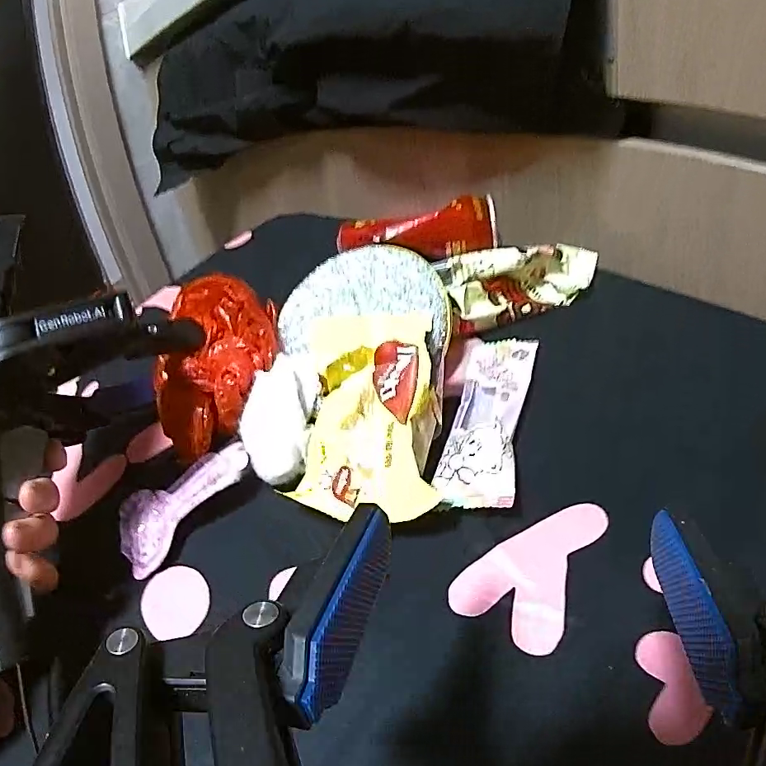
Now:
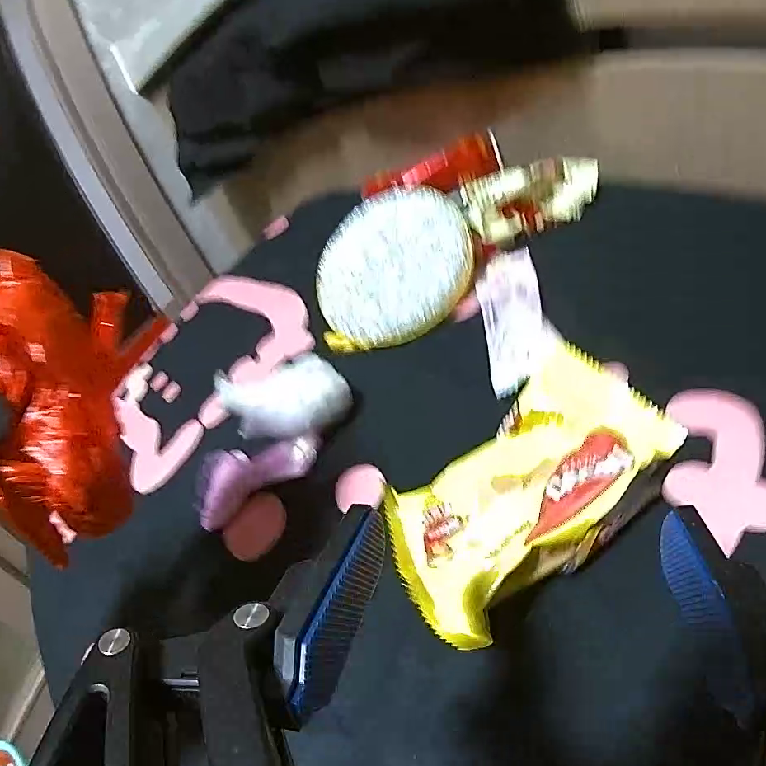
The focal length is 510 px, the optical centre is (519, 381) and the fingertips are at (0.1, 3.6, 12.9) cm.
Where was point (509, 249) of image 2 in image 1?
[489, 329]
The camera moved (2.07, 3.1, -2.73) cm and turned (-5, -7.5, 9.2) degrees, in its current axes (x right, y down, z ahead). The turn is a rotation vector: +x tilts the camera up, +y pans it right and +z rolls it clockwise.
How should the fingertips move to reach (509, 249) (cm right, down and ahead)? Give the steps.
Match in image 1: (489, 329)
Lens distortion: too large to triangulate
Depth ≈ 32.7 cm
Right of the camera ≈ -0.7 cm
Down from the camera ≈ -8.7 cm
Offset = (right, down, depth) - fingertips = (-0.7, -8.7, 32.7) - (0.1, 3.6, 12.9) = (-0.8, -12.3, 19.8) cm
Would closing now pinch that exact spot? no
